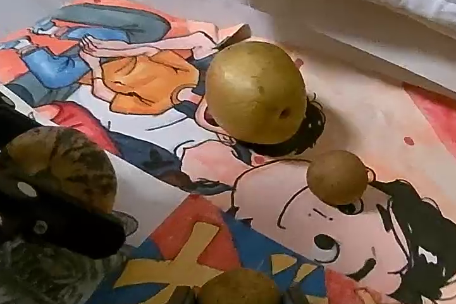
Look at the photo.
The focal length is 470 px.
The span of the small brownish-yellow round fruit at (x=336, y=176) from edge to edge is 3.0 cm.
The physical width of the big yellow-brown fruit at (x=256, y=93) comes out to 5.3 cm.
The image puts the big yellow-brown fruit at (x=256, y=93) at a depth of 23.0 cm.
In camera coordinates, the small brownish-yellow round fruit at (x=336, y=176) has a depth of 22.2 cm.
